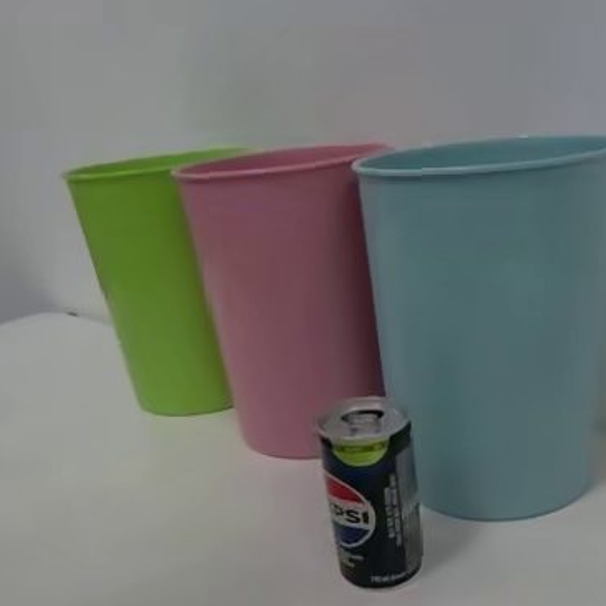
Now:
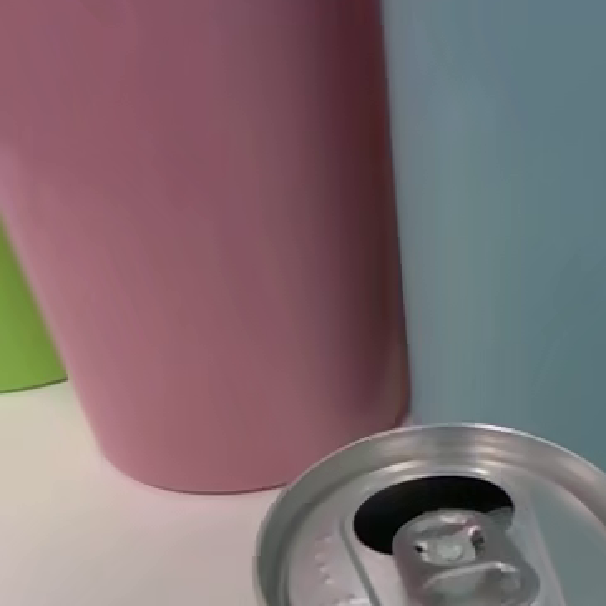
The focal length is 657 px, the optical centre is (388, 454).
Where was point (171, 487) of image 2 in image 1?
[276, 454]
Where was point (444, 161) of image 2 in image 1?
[384, 317]
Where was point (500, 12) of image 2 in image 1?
[394, 280]
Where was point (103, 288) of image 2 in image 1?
[257, 358]
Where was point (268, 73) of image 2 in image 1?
[330, 276]
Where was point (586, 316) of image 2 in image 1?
[428, 368]
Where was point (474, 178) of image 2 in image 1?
[392, 323]
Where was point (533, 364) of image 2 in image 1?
[415, 386]
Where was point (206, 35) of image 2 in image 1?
[308, 265]
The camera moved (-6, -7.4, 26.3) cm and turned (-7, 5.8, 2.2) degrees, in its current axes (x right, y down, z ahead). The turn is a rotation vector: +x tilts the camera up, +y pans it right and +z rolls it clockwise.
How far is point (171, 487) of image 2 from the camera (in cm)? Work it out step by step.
Same point in image 1: (276, 454)
Lens distortion: small
Corrected for the turn = (276, 454) rotated by (7, -5.8, -2.2) degrees = (203, 378)
Disparity in y = 378 - 487 = -109 px
Pixels from centre = 378 - 454 = -76 px
Depth = (focal length * move down - pixels from centre * move ahead) / disparity = (657 * (-7.4) - (-76) * 26.3) / (-109) = (-4861.8 - (-1998.8)) / (-109) = -2863 / (-109) = 26.3 cm
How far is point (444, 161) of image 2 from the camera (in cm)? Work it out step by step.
Same point in image 1: (384, 317)
Lens distortion: small
Corrected for the turn = (384, 317) rotated by (7, -5.8, -2.2) degrees = (309, 231)
Disparity in x = 309 - 444 = -135 px
Pixels from centre = 309 - 388 = -79 px
Depth = (focal length * move right - pixels from centre * move ahead) / disparity = (657 * (-6) - (-79) * 26.3) / (-135) = (-3942 - (-2077.7)) / (-135) = -1864.3 / (-135) = 13.8 cm
